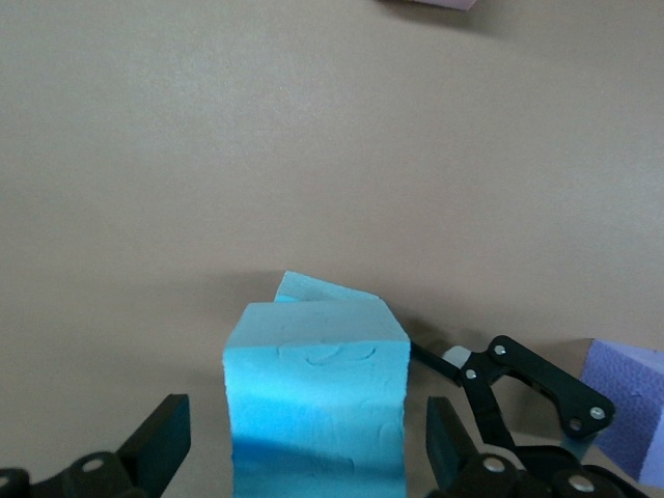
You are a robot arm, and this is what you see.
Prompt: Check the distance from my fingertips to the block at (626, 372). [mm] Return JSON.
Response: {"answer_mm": 189}

